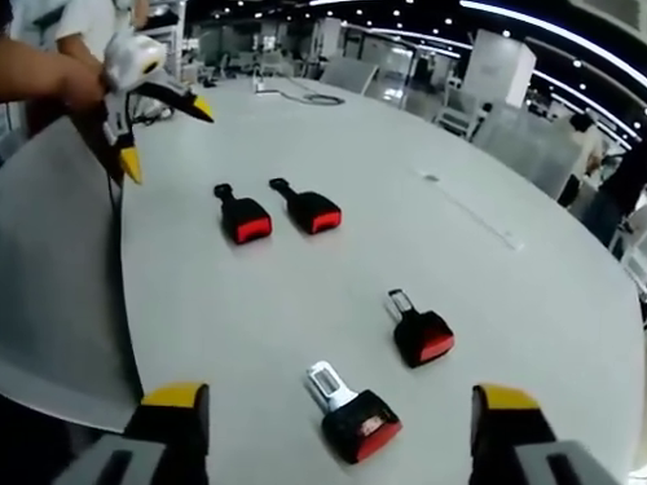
Q: What's the distance from my viewpoint to the spot at x=528, y=336? Roughly is fine.
A: Approx. 11 inches
Q: What distance is there between the spot at x=146, y=251 and the spot at x=528, y=336? Roughly is fine.
A: Approx. 20 inches
Q: Estimate depth: the spot at x=146, y=251. Roughly is fine.
A: Approx. 12 inches
Q: If you stretched a string from the spot at x=386, y=207 straight to the spot at x=317, y=459, how long would it be? Roughly is fine.
A: Approx. 15 inches
Q: Camera-to-spot at x=221, y=101 range? Roughly is fine.
A: Approx. 38 inches
Q: Report the point-to-point distance between the spot at x=306, y=336 and the spot at x=150, y=119. Roughly is fine.
A: Approx. 37 inches
